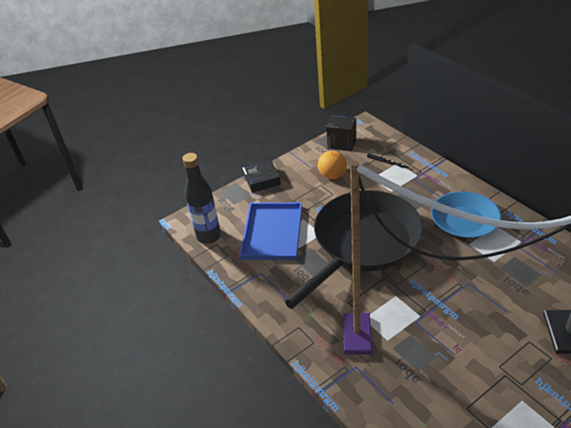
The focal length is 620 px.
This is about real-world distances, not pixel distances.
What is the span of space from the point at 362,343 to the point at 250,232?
0.41 meters

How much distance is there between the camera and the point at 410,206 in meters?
1.41

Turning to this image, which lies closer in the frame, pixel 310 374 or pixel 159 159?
pixel 310 374

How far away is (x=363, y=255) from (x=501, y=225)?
0.42 meters

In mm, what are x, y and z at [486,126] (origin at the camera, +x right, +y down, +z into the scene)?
(541, -235, 1662)

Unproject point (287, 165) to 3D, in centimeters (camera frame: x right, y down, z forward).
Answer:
(0.5, -12.9, 162.6)

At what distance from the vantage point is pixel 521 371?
1123 mm

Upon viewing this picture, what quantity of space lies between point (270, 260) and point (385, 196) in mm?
310

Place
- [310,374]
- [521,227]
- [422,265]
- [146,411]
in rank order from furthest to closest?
[146,411], [422,265], [310,374], [521,227]

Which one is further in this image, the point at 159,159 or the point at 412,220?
the point at 159,159

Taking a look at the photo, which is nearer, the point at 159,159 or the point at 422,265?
the point at 422,265

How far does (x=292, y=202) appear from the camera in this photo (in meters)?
1.49

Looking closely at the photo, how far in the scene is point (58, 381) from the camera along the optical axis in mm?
1937

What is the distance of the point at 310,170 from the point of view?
1600 millimetres

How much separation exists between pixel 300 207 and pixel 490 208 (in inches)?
17.34

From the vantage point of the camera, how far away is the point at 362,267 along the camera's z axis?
1.31 metres

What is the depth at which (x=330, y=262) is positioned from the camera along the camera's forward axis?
129.5 centimetres

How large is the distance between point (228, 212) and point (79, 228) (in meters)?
1.17

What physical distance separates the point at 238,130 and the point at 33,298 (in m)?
1.17

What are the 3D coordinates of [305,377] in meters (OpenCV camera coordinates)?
(0.038, 0.306, 1.153)

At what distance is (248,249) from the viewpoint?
140.8cm

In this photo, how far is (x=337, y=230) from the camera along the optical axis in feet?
4.67

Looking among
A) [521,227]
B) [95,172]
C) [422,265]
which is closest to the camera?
[521,227]
